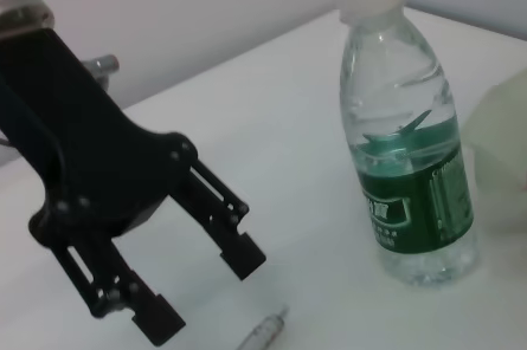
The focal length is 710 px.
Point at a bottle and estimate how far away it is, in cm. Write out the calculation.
Position in the image: (410, 192)
Opposite edges: (349, 145), (457, 124)
Apparent size = √((457 - 349)² + (145 - 124)²) = 110 px
True size ≈ 5.8 cm
Depth = focal length × true size / apparent size = 710 × 5.8 / 110 = 37.4 cm
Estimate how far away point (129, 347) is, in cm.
47.2
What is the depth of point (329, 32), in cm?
84.3
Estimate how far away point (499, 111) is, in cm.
46.9
